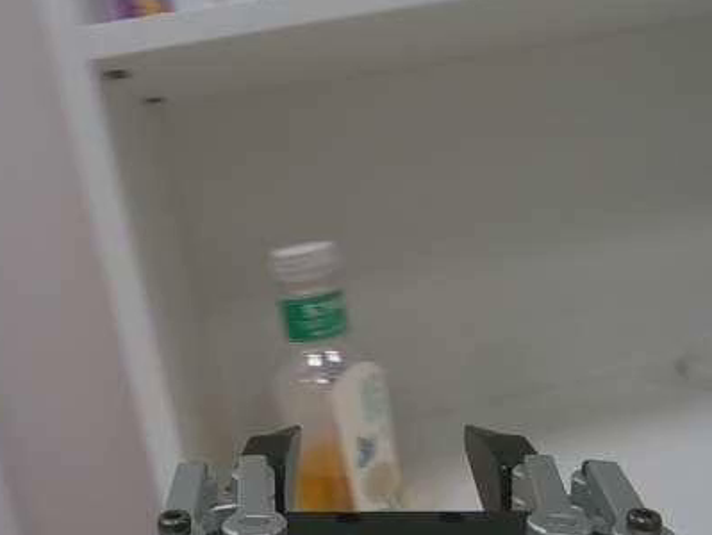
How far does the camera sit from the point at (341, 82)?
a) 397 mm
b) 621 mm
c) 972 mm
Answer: b)
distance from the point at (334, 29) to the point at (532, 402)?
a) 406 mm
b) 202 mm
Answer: a)
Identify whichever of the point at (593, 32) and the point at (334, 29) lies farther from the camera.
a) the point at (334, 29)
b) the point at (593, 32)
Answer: b)
